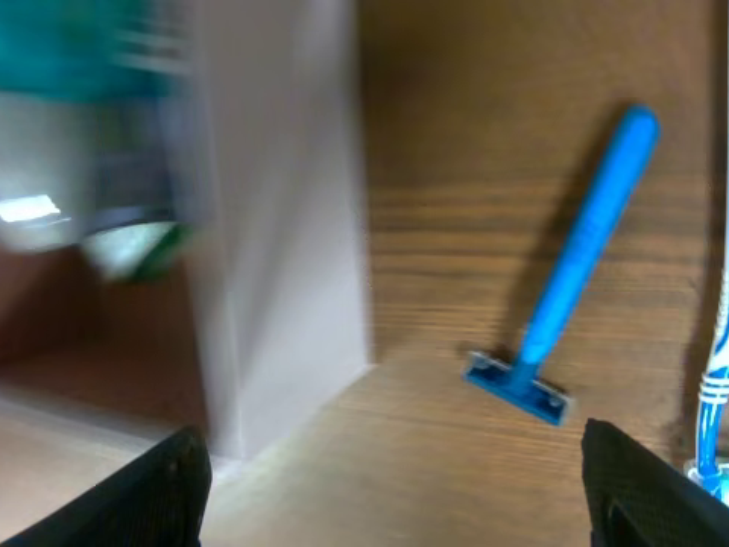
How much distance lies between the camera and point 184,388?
8.68 inches

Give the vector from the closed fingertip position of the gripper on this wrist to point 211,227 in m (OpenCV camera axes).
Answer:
(-0.046, -0.047, 0.044)

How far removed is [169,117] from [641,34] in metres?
0.156

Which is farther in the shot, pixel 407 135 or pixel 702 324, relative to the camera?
pixel 407 135

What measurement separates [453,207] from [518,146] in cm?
3.4

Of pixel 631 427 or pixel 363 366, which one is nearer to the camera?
pixel 631 427

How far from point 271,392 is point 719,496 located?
153mm

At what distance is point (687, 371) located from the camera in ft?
0.556

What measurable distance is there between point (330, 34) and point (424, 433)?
17.4 centimetres

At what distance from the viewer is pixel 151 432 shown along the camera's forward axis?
0.178 metres

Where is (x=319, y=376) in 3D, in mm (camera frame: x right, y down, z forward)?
(-17, 39, 190)

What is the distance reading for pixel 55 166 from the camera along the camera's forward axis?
148 millimetres

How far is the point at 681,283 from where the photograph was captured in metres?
0.165

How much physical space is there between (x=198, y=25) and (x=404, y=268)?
121mm

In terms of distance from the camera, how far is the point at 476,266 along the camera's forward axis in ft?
0.652

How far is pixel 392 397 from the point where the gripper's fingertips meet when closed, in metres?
0.137

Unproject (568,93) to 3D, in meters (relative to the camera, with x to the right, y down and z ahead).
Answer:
(0.072, -0.064, 0.171)

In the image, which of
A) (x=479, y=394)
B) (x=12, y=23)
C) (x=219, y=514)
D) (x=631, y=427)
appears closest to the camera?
(x=12, y=23)

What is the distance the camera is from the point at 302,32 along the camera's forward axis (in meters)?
0.173

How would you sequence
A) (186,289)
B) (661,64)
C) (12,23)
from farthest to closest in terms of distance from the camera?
(186,289) > (661,64) > (12,23)

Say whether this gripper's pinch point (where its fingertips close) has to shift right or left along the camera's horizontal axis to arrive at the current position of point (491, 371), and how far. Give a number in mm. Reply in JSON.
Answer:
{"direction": "right", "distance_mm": 49}

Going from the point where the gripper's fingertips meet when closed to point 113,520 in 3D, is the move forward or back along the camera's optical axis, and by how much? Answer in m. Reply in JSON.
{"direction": "back", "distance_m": 0.029}

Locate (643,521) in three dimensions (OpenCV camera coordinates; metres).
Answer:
(0.041, 0.037, 0.071)

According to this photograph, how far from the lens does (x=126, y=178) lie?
166 millimetres

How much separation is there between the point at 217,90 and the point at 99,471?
1.082 ft

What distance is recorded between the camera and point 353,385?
0.239 metres

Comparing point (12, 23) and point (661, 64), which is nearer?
point (12, 23)
